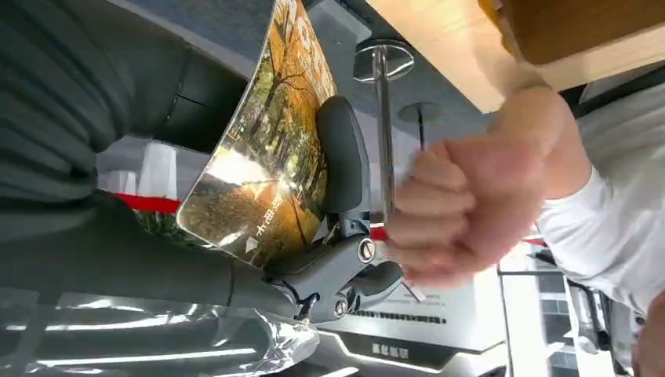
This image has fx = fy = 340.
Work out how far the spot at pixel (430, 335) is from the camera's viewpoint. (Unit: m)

Approximately 4.029 metres.

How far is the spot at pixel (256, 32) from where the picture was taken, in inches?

Approximately 55.9 inches.

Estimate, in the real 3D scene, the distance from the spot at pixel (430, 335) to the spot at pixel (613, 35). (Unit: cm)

Approximately 440.6 centimetres.

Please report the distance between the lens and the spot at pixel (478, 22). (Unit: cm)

Approximately 32.9 centimetres.

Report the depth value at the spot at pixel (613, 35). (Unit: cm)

Approximately 14.1 centimetres.

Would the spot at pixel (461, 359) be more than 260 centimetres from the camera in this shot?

Yes.

